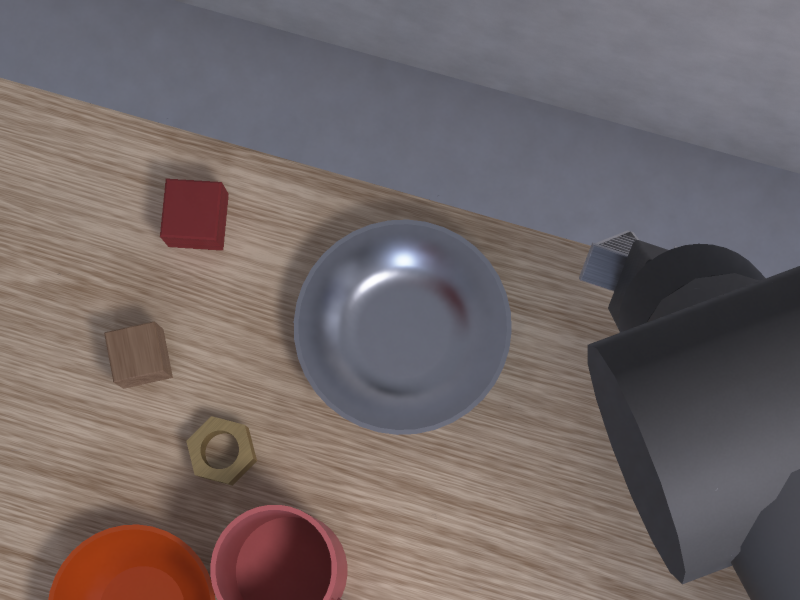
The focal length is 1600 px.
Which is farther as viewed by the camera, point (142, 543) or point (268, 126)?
point (268, 126)

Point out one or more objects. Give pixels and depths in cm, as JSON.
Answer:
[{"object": "block", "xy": [194, 214], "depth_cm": 102.5}, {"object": "bowl", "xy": [402, 327], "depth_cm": 103.7}]

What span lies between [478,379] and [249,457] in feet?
0.503

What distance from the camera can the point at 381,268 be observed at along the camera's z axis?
3.414 feet

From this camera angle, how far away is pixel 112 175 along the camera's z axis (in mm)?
1067

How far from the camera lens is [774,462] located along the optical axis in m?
0.540

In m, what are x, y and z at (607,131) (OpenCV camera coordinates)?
(0.247, -0.200, 1.896)

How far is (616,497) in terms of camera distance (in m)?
1.017

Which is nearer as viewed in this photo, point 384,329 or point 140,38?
point 384,329

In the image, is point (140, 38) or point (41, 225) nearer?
point (41, 225)

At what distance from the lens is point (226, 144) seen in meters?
1.068

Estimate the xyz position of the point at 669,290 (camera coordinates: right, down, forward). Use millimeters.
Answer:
(110, -4, 652)

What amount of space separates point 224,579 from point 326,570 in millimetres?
78

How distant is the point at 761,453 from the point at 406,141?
1390 millimetres

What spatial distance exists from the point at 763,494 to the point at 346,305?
525mm

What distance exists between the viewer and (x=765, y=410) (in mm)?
540

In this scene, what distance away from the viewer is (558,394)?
1.030 meters

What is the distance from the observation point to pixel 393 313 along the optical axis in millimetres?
1039
